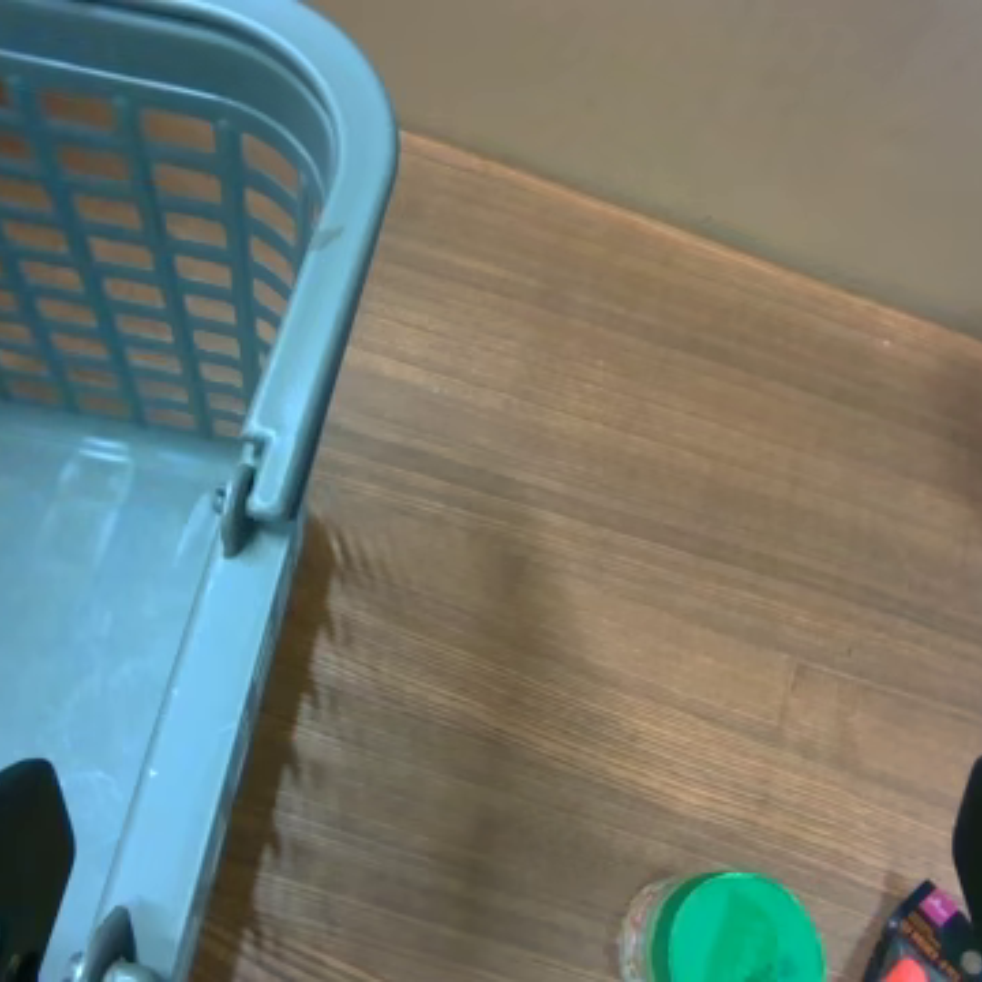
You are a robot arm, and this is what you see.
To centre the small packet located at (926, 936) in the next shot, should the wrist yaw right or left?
Right
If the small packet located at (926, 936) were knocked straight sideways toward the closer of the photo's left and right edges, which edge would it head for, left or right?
Right
